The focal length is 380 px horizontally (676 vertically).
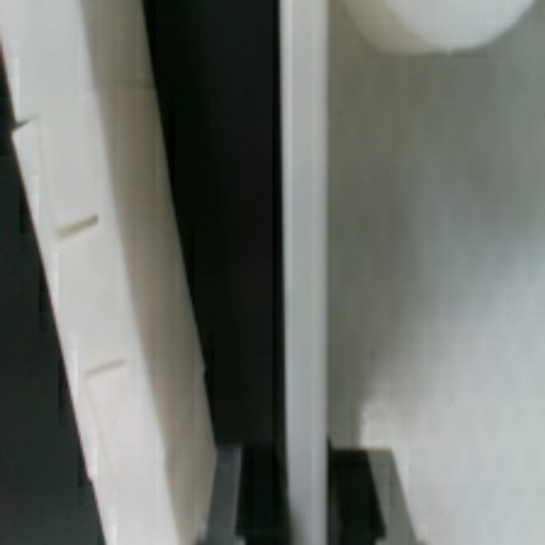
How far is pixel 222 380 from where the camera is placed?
12.2cm

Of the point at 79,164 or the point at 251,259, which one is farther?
the point at 251,259

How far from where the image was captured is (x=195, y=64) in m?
0.110

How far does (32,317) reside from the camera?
130 mm

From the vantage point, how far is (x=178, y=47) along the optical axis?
11.0 cm

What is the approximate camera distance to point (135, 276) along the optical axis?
91mm

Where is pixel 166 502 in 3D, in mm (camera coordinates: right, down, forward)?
(-28, 33, 97)

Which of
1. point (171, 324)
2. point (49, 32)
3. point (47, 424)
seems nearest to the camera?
point (49, 32)

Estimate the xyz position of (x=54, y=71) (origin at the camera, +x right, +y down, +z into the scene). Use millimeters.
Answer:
(-49, -24, 84)

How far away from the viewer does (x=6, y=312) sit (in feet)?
0.430

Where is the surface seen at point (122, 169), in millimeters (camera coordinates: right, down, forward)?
(-36, -13, 91)

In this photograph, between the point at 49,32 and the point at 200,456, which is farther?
the point at 200,456

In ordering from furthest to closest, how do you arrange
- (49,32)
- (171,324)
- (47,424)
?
(47,424), (171,324), (49,32)

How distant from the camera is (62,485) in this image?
138 mm

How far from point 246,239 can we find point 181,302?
2.2cm

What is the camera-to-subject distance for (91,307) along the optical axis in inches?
3.62

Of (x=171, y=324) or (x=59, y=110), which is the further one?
(x=171, y=324)

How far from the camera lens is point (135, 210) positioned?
9.4 centimetres

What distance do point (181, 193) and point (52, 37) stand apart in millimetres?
41

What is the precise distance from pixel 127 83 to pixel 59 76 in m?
0.016

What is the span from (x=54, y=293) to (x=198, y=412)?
0.043 m

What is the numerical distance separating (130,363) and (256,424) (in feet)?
0.146
